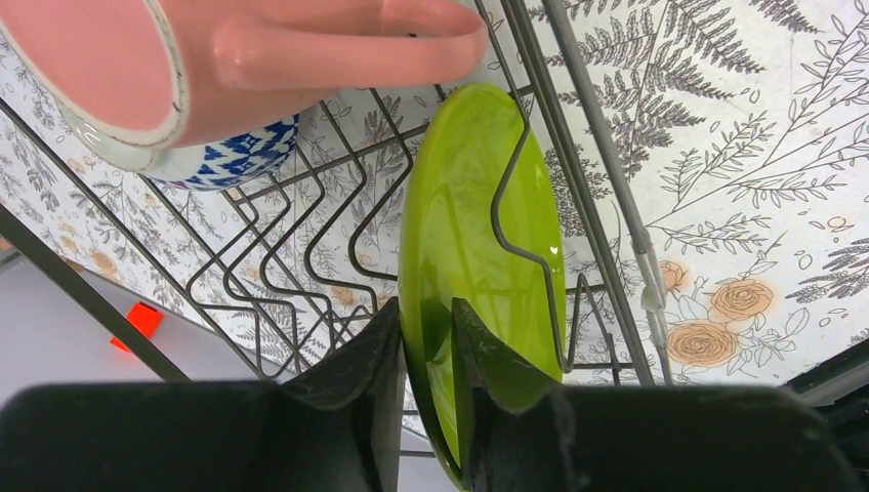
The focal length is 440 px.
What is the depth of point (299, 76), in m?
0.108
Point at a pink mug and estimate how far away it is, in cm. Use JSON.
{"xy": [179, 72], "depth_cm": 9.5}
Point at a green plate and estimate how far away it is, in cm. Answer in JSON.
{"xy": [457, 263], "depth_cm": 15.8}
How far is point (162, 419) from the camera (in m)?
0.032
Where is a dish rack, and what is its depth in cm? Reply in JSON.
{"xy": [336, 323], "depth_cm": 36.5}
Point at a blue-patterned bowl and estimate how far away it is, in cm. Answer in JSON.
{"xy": [212, 166], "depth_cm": 20.4}
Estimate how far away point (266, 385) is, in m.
0.034
